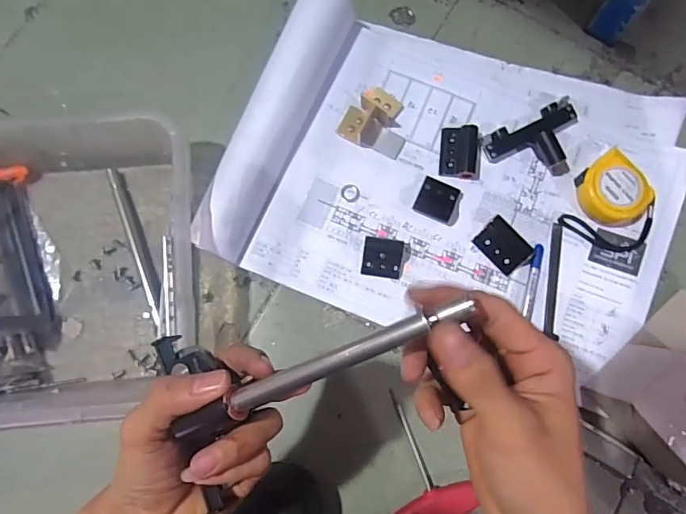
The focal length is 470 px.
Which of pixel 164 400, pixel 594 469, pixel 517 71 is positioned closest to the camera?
pixel 164 400

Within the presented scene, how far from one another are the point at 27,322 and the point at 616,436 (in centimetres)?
57.9

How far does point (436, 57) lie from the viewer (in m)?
0.52

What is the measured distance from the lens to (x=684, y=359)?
37.0 cm

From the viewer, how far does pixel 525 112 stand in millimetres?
495

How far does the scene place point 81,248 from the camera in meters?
0.49

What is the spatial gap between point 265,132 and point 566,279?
338 millimetres

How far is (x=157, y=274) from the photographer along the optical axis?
1.577ft

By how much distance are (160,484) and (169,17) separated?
47.7cm

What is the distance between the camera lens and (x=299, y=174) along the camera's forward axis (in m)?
0.49

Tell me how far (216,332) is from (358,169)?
0.22 metres

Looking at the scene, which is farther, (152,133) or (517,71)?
(517,71)

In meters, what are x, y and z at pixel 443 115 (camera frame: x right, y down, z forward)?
(0.109, -0.152, 0.502)

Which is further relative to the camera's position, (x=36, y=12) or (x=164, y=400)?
(x=36, y=12)

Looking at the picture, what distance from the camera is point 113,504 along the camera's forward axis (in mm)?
278

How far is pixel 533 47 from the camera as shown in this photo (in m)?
0.51

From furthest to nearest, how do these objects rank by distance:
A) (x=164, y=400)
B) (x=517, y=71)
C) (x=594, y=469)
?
1. (x=517, y=71)
2. (x=594, y=469)
3. (x=164, y=400)

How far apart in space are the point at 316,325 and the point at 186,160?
0.648ft

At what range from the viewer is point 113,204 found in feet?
1.62

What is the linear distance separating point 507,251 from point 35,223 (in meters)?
0.47

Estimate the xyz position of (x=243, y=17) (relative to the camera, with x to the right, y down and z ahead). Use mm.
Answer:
(-108, -264, 534)

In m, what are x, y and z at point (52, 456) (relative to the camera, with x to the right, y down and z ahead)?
(-0.286, 0.197, 0.498)
